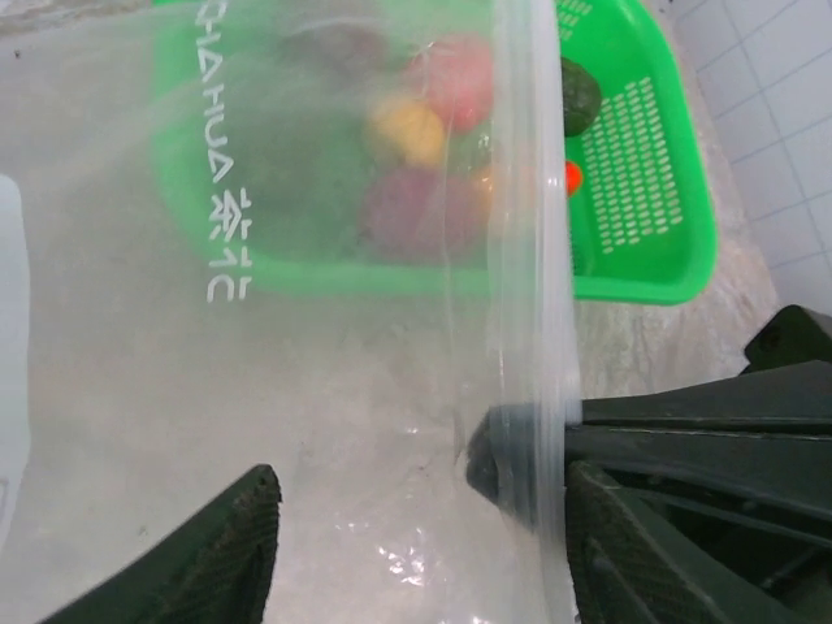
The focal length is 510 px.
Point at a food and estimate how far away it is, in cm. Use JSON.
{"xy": [581, 91], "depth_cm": 41.6}
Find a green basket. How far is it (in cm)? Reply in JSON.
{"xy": [642, 226], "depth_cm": 41.3}
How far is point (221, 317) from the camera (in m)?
0.308
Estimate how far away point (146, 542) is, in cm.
26.4
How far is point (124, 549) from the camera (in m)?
0.259
